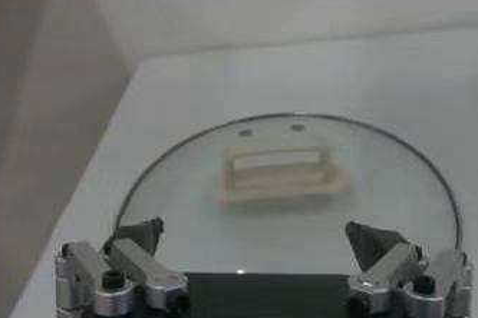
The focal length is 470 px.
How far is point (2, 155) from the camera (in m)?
0.84
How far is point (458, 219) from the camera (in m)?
0.37
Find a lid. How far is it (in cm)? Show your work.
Location: (256, 191)
Edge pixels: (129, 194), (451, 194)
Apparent span = 451 - 129 = 322 px
Real span ≈ 28.3 cm
Depth = focal length * real span / apparent span = 470 * 28.3 / 322 = 41.3 cm
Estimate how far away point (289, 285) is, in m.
0.16
